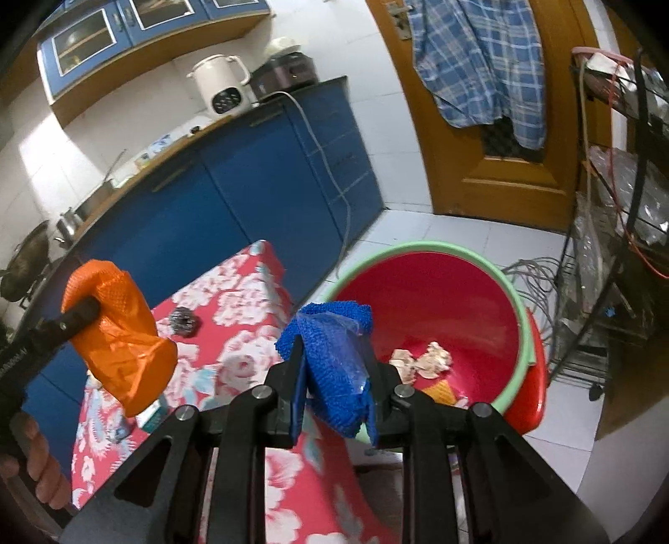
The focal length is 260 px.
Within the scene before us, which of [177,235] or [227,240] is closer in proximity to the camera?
[177,235]

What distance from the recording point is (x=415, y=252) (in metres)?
0.32

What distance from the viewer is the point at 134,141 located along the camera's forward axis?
776mm

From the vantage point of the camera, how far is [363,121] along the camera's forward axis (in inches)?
42.35

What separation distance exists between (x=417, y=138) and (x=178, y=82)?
3.946 feet

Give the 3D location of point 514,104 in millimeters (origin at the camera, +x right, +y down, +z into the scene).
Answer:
(602, -572, 545)

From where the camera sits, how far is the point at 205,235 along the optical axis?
71.6 cm

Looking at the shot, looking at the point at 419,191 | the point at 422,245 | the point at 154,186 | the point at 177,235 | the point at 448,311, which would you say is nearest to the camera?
the point at 422,245

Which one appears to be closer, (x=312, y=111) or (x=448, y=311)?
(x=448, y=311)

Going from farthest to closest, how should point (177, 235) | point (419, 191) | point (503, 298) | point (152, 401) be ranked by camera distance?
point (419, 191) → point (177, 235) → point (503, 298) → point (152, 401)

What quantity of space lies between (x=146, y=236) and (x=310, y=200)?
0.64m

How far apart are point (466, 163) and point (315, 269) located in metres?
0.81

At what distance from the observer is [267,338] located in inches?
10.96

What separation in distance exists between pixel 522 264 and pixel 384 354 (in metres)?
0.77

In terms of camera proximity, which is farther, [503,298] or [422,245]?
[422,245]

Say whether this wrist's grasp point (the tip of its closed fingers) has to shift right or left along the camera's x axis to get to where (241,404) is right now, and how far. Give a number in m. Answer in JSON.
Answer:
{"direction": "left", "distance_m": 0.029}

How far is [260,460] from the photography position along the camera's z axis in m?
0.05

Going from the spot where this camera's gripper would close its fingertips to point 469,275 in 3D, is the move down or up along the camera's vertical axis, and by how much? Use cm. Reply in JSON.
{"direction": "up", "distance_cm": 3.9}

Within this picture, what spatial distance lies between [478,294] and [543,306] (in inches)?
25.76

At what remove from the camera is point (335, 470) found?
0.18 m

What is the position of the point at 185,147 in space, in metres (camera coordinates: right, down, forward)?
(-0.423, -0.371, 0.581)

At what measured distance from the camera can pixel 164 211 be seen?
599 millimetres

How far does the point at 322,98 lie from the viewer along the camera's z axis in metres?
0.91

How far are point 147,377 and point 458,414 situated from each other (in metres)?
0.19

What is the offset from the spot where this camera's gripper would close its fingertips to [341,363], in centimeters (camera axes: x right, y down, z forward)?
(0.2, -0.4, -3.6)

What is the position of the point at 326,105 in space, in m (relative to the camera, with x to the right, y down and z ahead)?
(-0.028, -0.737, 0.929)

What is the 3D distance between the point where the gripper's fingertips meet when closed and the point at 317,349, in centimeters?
2.9
